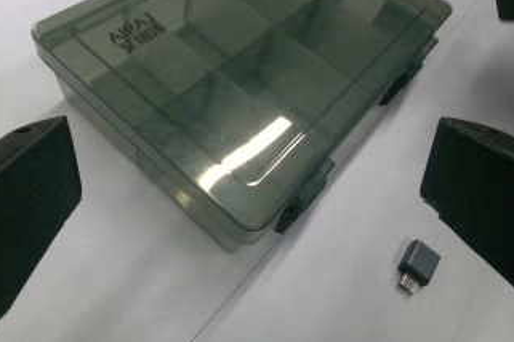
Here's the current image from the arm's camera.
the small dark USB adapter breadth (centimeters): 1.7
